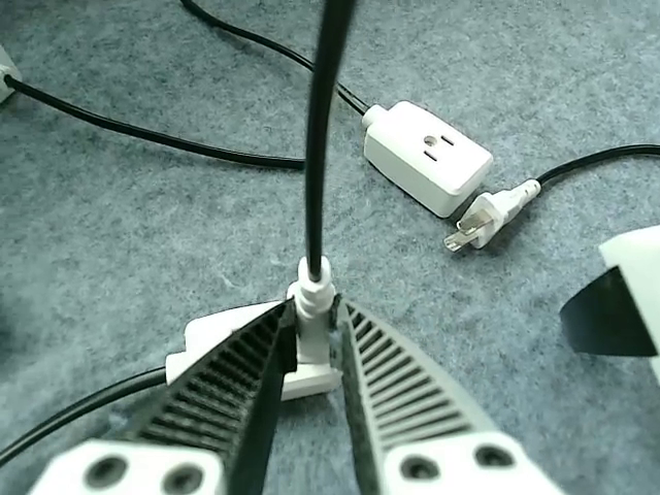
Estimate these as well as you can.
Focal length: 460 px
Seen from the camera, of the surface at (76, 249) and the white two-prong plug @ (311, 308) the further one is the surface at (76, 249).
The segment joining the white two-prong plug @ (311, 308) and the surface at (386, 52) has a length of 15.2 cm.
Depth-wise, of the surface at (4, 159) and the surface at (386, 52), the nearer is the surface at (4, 159).
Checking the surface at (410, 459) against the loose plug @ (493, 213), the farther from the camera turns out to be the loose plug @ (493, 213).
